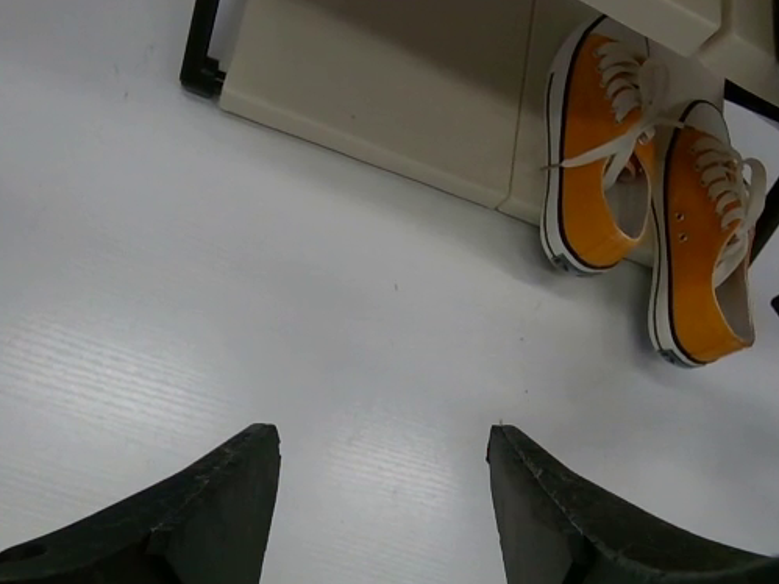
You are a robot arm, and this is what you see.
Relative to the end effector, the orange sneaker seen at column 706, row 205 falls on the right.
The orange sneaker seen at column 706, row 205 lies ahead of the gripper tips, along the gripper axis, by 32.6 centimetres.
